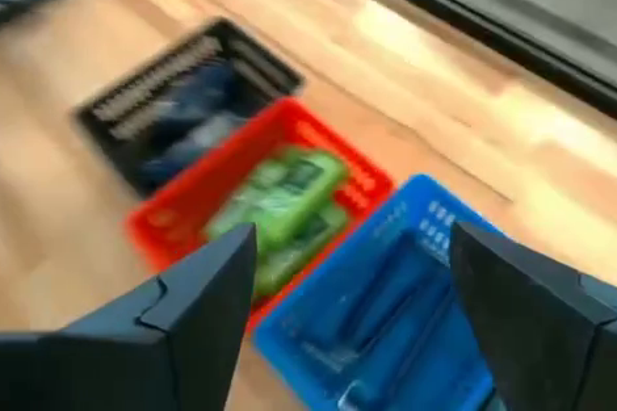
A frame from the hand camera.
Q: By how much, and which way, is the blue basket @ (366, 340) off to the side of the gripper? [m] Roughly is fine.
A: Right 0.02 m.
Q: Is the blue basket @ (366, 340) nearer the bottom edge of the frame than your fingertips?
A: Yes.
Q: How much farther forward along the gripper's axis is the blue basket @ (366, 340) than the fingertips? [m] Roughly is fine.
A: 0.14 m.
